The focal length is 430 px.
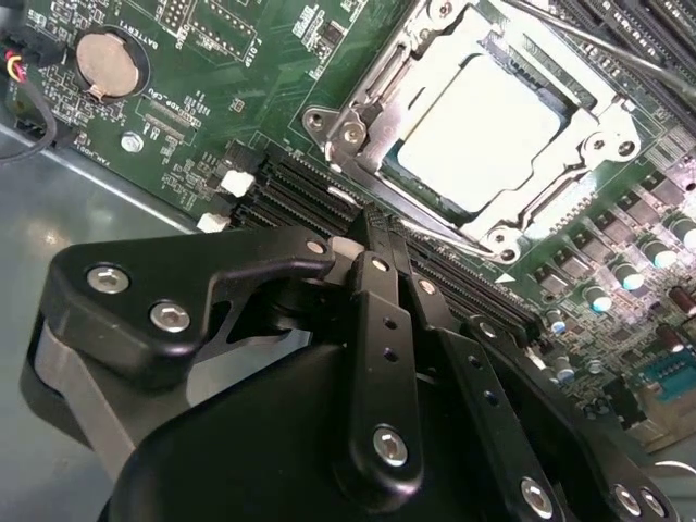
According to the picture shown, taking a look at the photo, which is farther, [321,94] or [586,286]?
[586,286]

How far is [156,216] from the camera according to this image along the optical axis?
0.168 m

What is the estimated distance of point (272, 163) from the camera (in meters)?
0.147

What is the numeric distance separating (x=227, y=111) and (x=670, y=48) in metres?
0.143

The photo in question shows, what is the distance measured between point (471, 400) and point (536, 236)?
0.365 ft

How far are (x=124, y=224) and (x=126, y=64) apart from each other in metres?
0.055

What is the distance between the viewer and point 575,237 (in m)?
0.171

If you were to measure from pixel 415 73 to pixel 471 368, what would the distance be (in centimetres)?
9.2

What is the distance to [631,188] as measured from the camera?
158 mm

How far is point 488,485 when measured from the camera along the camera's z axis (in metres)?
0.066

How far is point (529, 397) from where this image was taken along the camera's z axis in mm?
99

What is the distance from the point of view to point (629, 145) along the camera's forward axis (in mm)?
150

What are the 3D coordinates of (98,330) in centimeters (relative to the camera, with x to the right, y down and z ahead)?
(-3.7, 1.1, 6.4)

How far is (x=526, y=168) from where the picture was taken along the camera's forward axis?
149 mm

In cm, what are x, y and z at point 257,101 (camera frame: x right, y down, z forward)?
(-3.1, -5.4, 14.9)

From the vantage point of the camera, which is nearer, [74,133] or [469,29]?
[469,29]

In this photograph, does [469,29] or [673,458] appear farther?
[673,458]

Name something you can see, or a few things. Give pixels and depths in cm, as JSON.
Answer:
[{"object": "cpu cover", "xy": [593, 143], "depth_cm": 14.4}, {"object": "green motherboard", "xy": [219, 65], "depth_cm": 14.3}, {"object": "coin battery", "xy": [110, 60], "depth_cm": 13.8}]
